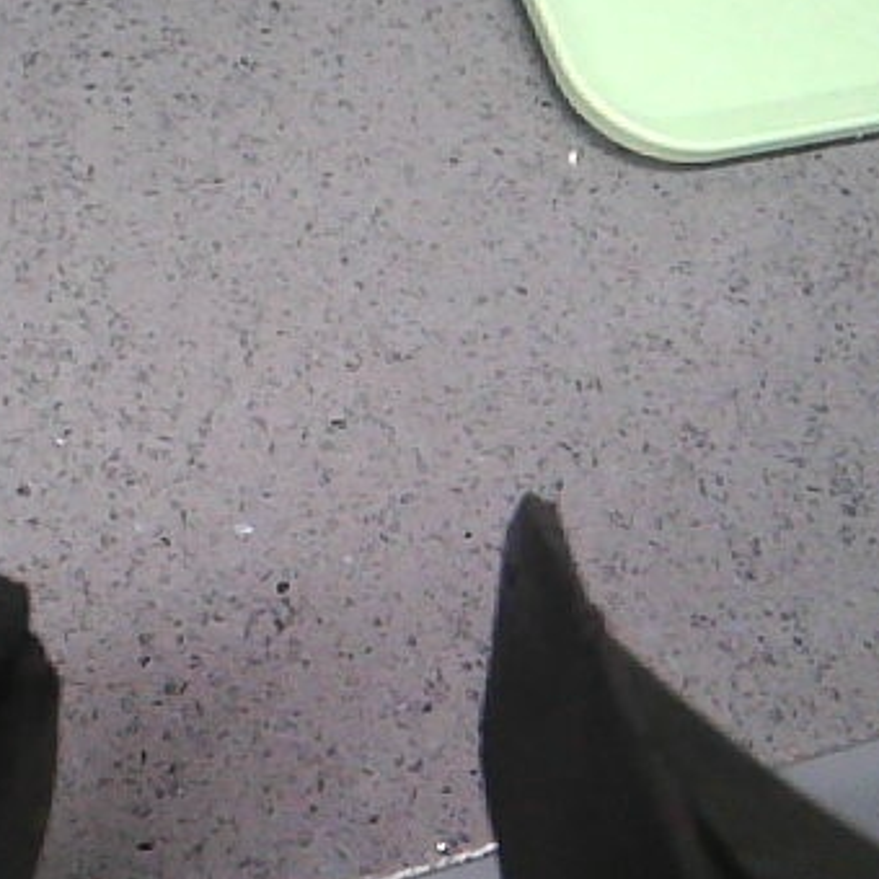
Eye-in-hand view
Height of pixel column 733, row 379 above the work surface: 0.0 cm
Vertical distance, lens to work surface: 26.6 cm
